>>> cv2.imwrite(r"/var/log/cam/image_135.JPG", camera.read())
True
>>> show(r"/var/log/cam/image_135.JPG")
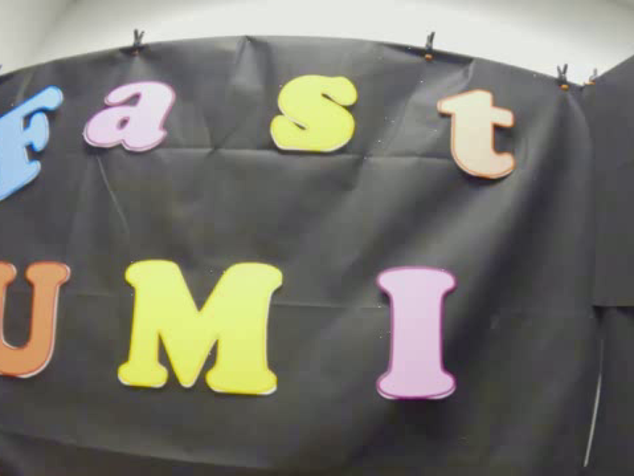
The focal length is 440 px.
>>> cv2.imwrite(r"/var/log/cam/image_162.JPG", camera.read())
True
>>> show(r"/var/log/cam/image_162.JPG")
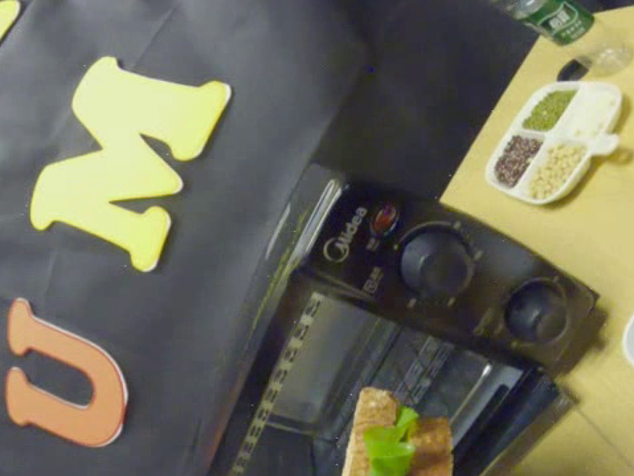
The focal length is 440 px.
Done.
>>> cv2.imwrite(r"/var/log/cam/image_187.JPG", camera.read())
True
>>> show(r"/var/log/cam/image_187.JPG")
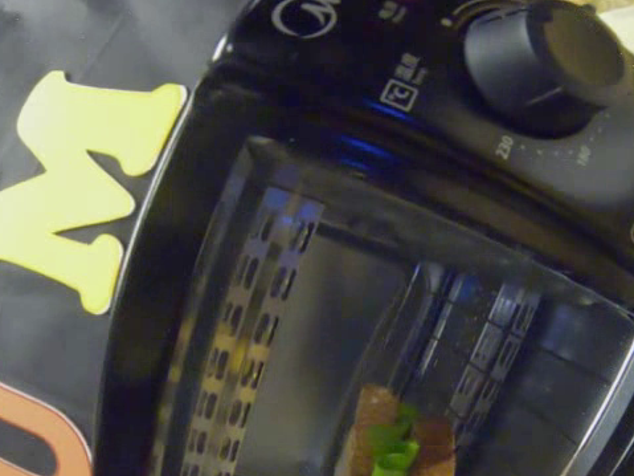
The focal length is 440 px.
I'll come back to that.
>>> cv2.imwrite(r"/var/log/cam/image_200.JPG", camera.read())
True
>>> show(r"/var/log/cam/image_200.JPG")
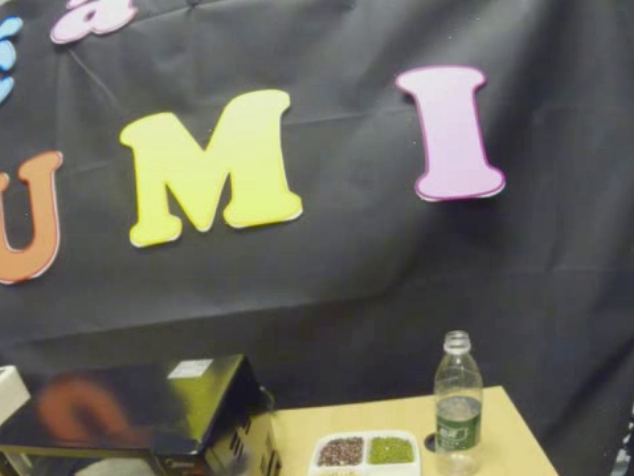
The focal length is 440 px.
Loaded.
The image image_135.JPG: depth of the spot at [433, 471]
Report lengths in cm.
Maybe 73.3 cm.
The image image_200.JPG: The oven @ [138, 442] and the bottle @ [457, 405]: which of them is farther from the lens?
The bottle is farther.
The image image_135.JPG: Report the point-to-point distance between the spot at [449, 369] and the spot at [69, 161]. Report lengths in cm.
approx 107.9 cm
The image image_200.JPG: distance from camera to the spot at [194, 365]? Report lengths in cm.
53.3 cm or so.
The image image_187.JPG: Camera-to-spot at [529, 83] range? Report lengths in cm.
That's 7.3 cm.
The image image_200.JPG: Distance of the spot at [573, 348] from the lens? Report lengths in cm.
I'd say 71.9 cm.
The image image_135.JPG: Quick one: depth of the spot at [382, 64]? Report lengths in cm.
Depth: 109.3 cm.
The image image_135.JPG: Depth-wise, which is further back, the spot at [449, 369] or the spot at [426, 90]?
The spot at [426, 90] lies farther out.
